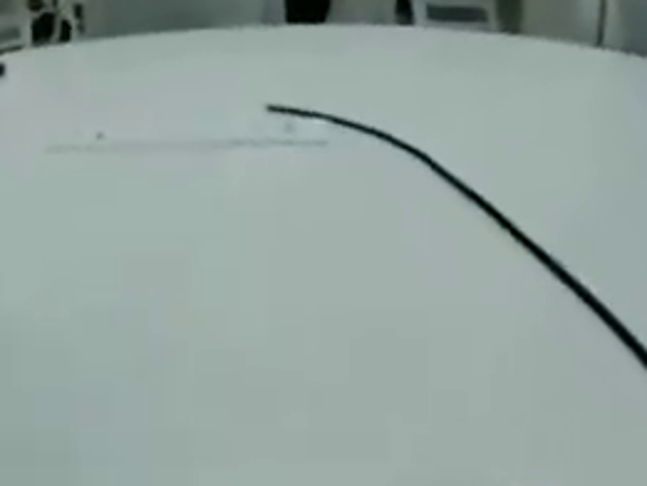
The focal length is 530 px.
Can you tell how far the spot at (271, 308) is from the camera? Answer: 11.6 inches.
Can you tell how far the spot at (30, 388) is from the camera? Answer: 9.2 inches.
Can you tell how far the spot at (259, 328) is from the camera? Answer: 11.1 inches.
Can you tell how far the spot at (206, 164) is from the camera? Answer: 17.9 inches.
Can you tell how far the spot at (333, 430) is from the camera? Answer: 9.0 inches.
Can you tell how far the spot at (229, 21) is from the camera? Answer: 42.8 inches.
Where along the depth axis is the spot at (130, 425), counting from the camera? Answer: 8.7 inches.
